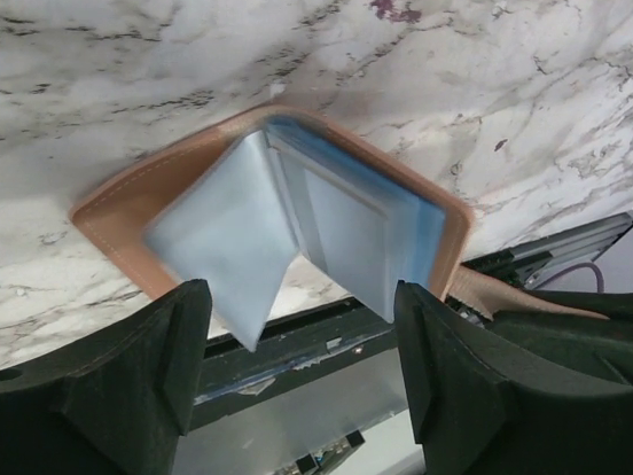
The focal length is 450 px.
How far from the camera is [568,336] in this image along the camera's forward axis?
0.152 metres

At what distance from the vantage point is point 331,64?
16.3 centimetres

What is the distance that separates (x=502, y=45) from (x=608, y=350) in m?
0.138

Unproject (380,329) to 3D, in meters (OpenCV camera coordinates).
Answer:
(0.062, 0.090, 0.441)

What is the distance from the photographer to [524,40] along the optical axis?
0.208m

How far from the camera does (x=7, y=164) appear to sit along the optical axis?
0.431 feet

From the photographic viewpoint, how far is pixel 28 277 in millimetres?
169

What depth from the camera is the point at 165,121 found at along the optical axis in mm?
147

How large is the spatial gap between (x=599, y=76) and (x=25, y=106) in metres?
0.300

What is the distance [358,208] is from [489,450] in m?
0.096

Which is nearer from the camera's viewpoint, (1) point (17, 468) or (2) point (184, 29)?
(1) point (17, 468)

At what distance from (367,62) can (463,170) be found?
13.1 centimetres

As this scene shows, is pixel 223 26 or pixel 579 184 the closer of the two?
pixel 223 26

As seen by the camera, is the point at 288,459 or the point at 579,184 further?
the point at 288,459

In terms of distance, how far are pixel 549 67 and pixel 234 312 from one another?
20.6cm

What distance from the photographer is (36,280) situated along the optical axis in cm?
17.2

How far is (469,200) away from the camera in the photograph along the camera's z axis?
1.035ft

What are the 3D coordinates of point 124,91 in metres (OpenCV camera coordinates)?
(-0.057, -0.043, 0.132)

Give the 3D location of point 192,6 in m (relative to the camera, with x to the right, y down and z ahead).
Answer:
(-0.034, -0.064, 0.123)

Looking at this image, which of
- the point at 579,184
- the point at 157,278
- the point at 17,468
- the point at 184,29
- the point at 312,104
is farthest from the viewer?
the point at 579,184

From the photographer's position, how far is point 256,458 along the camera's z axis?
61.2 cm

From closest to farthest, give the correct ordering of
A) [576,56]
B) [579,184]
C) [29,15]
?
[29,15] → [576,56] → [579,184]

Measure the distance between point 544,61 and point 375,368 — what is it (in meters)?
0.416
